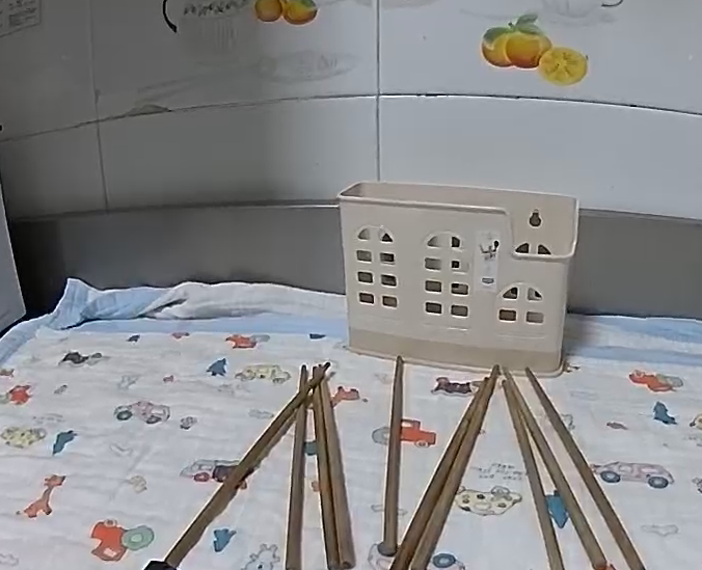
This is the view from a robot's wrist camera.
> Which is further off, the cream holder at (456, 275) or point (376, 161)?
Point (376, 161).
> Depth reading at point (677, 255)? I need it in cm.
56.8 cm.
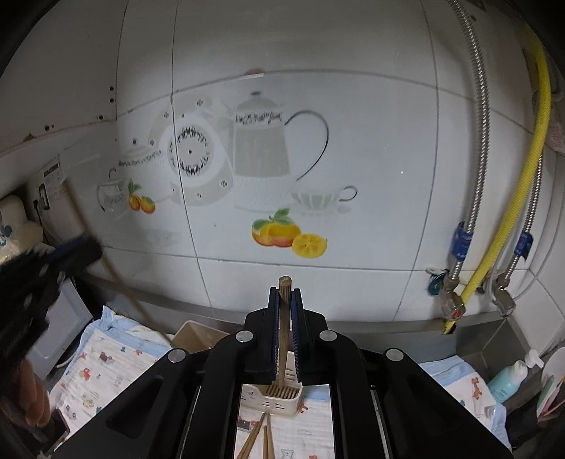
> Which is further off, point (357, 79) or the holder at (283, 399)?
The holder at (283, 399).
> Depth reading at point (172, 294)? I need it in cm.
39.3 cm.
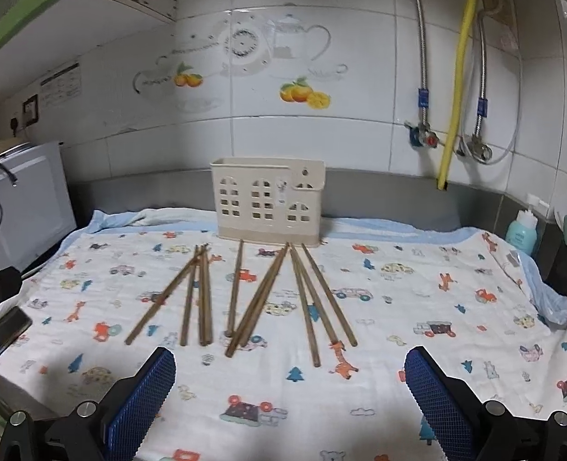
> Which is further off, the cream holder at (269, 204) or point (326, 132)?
Point (326, 132).
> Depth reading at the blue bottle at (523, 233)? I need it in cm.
40.1 cm.
